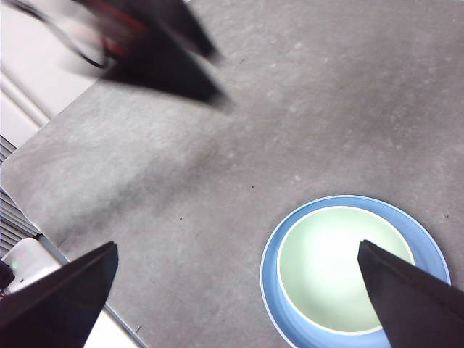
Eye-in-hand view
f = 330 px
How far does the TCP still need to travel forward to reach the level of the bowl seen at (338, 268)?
22.3 cm.
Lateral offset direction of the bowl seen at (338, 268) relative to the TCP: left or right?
Right.
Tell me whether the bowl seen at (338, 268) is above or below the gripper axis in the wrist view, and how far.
Down 17.9 cm.
